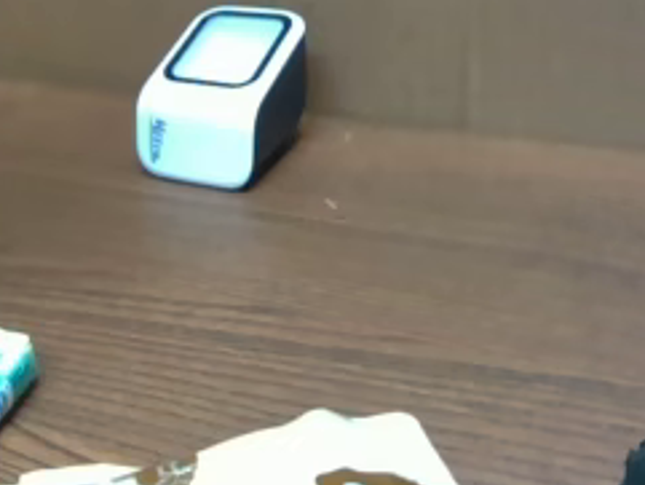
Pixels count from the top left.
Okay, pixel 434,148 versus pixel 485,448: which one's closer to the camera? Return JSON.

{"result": "pixel 485,448"}

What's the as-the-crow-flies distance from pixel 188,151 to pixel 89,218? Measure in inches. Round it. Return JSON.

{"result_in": 3}

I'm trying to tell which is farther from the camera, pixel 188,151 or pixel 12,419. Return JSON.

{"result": "pixel 188,151"}

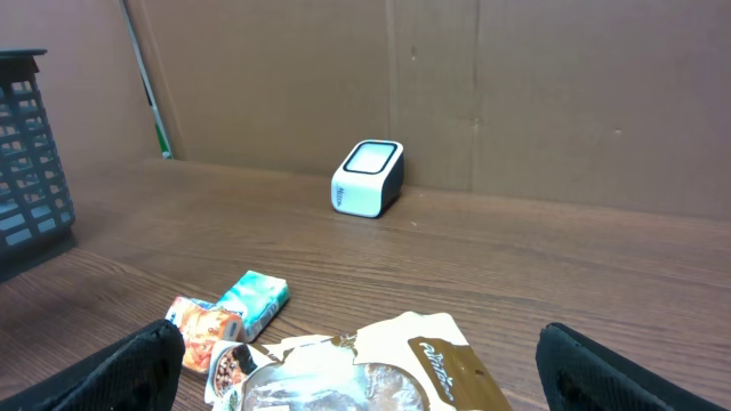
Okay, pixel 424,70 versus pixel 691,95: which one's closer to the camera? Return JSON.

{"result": "pixel 691,95"}

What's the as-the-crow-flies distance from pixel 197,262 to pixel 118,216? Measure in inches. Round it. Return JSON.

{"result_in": 11}

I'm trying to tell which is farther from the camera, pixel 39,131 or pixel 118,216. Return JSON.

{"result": "pixel 118,216"}

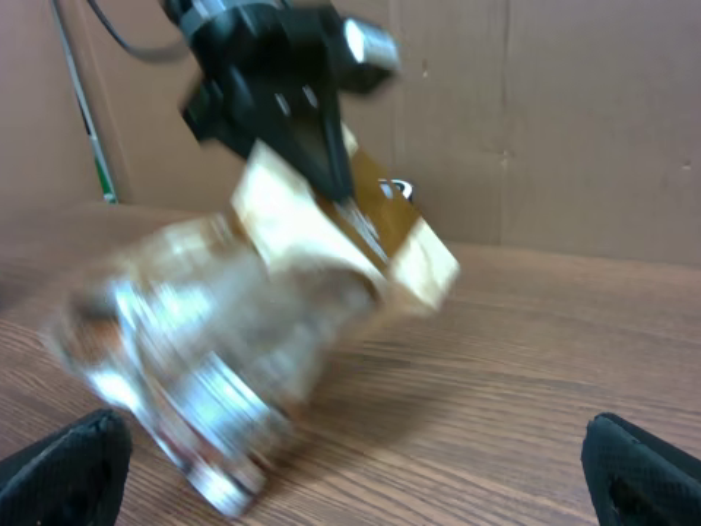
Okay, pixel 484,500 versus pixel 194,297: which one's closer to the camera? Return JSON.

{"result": "pixel 194,297"}

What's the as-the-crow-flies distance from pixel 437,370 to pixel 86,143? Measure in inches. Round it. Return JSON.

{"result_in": 39}

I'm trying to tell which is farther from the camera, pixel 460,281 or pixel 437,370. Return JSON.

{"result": "pixel 460,281"}

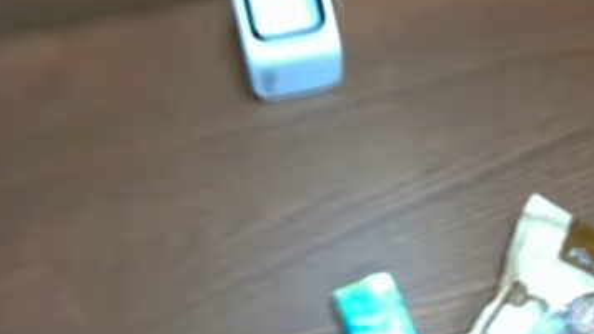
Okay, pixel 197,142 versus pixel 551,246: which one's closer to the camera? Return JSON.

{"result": "pixel 551,246"}

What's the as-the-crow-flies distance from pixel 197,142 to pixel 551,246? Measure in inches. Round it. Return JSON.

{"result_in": 14}

